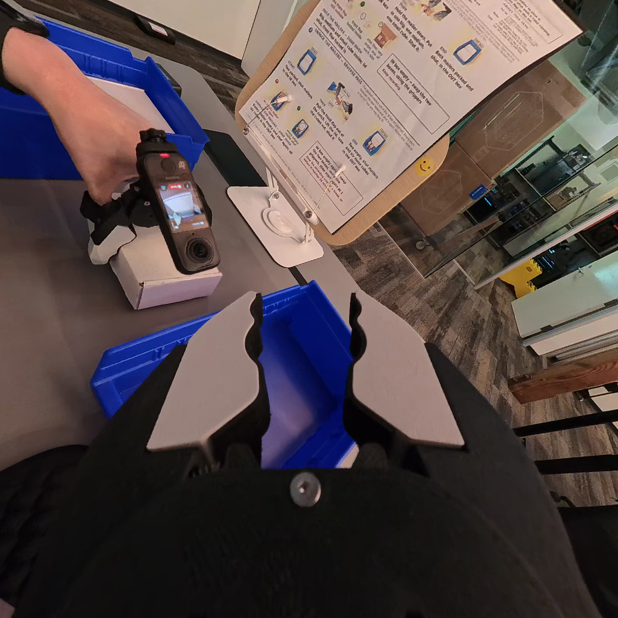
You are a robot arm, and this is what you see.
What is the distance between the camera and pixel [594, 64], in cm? 402.0 centimeters.
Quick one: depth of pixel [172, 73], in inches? 26.9 inches.
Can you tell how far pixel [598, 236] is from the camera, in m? 4.079 meters.
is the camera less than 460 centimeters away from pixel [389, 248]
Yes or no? Yes.
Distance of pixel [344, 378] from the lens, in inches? 16.7 inches.
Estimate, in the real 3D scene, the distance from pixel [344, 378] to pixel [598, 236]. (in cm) 593.2 centimeters.
